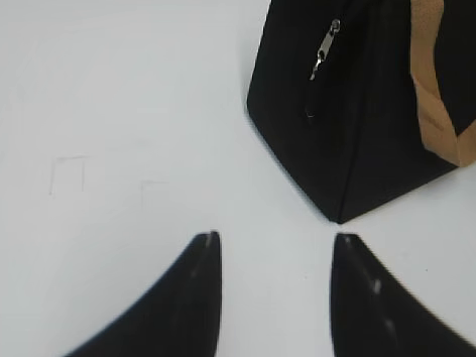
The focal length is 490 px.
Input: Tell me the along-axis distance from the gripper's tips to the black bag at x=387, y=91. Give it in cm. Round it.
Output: approx. 21 cm
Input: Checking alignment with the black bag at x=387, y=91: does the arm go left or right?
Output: right
